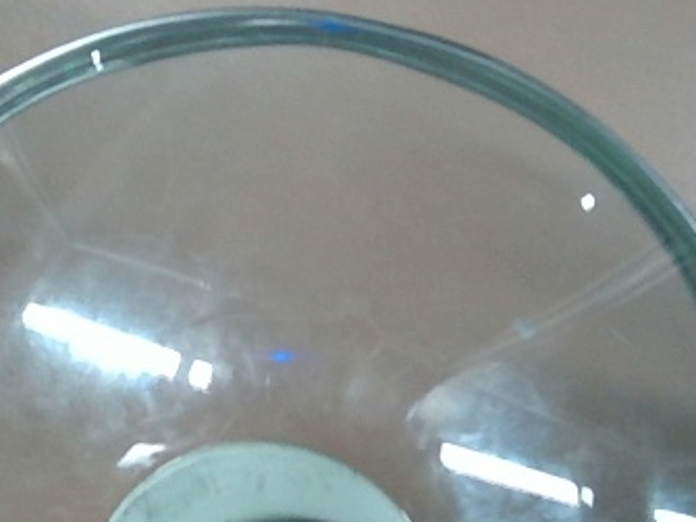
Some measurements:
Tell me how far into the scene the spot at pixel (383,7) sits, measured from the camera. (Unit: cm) around 44.1 centimeters
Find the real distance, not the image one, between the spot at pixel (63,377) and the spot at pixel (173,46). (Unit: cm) around 9.4 centimeters
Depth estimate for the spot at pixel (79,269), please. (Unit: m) around 0.216 meters
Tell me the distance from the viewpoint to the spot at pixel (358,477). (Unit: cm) around 16.1 centimeters
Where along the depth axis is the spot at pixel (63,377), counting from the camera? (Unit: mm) around 218 millimeters
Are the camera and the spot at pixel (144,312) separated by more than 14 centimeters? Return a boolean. true
